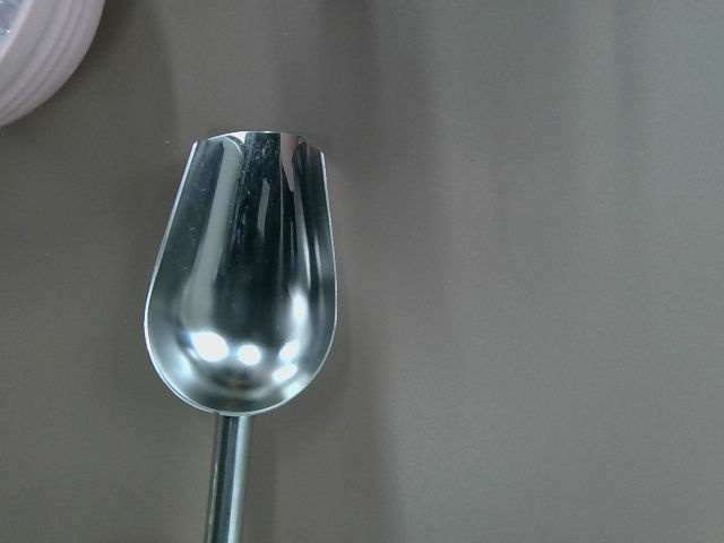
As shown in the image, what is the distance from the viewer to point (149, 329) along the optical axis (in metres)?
0.264

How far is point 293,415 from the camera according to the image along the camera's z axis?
302mm

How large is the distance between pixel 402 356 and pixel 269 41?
188 millimetres

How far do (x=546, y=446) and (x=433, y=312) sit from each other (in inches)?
3.81

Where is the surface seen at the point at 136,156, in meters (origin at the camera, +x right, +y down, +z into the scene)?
(-0.129, -0.064, 0.298)

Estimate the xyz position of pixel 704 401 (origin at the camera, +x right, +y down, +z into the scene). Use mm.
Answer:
(182, 70, 279)

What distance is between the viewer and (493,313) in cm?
28.6

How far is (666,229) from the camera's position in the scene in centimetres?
27.3

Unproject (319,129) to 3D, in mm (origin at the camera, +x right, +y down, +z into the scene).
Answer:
(-24, -77, 286)

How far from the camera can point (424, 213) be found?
285 millimetres

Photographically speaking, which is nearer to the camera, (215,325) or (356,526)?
(215,325)

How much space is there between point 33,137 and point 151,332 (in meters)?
0.143

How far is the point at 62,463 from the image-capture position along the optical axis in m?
0.319

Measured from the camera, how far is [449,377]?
291 mm

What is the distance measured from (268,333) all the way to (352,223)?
0.246 ft

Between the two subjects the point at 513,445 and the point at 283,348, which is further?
the point at 513,445

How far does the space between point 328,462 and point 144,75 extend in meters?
0.243

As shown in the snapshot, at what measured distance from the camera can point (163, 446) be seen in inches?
12.26

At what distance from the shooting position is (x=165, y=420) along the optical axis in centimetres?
31.0

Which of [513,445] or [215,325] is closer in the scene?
[215,325]

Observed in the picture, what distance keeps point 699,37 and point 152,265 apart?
1.039 ft
